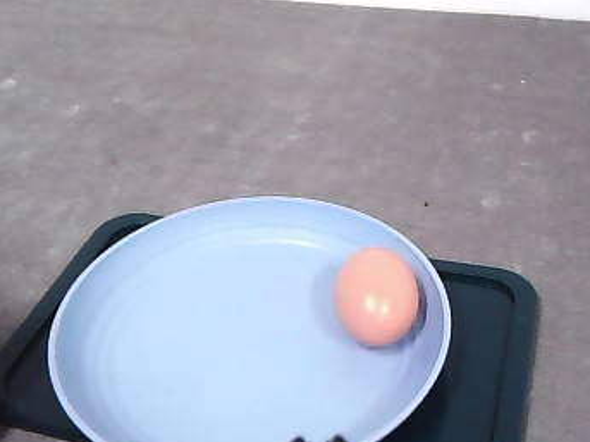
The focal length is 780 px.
> What would you say the width of the egg @ (379, 298) is? Report lengths in meters.
0.042 metres.
> Between the blue plate @ (200, 380) and the egg @ (379, 298), what's the distance? Report lengths in meters.
0.099 metres.
